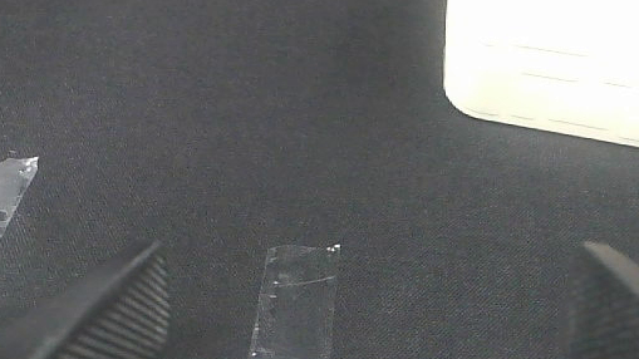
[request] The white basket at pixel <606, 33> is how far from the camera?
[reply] 36.1 centimetres.
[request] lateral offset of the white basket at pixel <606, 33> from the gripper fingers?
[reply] 14.2 centimetres right.
